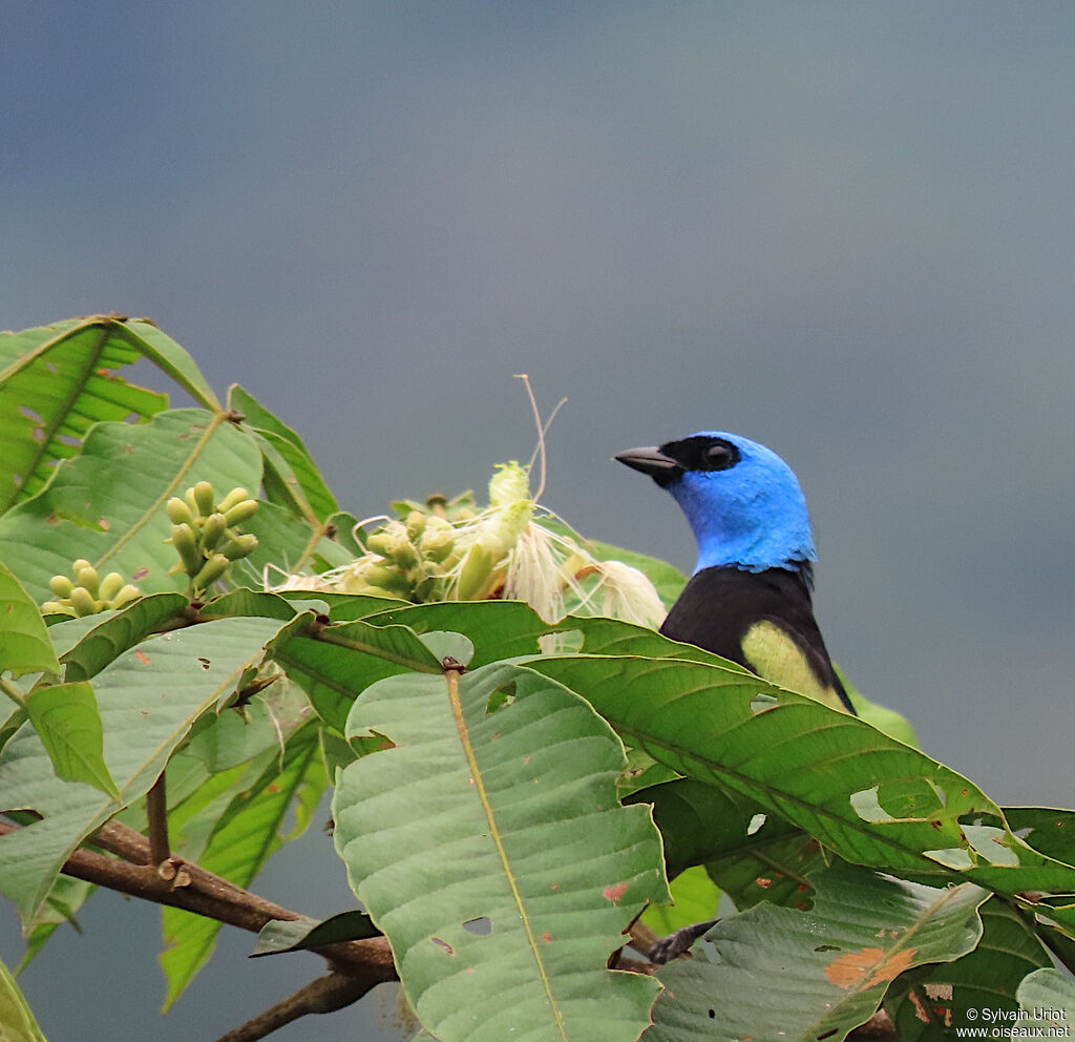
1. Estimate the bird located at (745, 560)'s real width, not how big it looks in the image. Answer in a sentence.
For the bird located at (745, 560), the width is 0.038 metres.
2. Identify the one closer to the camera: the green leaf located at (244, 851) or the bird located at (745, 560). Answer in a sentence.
In the depth comparison of the green leaf located at (244, 851) and the bird located at (745, 560), the closer one is the green leaf.
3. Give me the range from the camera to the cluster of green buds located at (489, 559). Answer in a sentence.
The depth at the cluster of green buds located at (489, 559) is 0.297 metres.
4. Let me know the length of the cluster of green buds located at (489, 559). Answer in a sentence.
The estimated length of the cluster of green buds located at (489, 559) is 0.056 metres.
